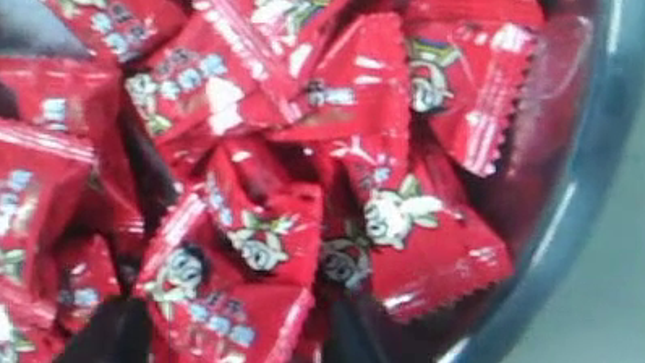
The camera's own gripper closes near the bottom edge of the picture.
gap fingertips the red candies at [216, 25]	6.5 centimetres
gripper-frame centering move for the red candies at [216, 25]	left 0.4 centimetres, up 3.8 centimetres
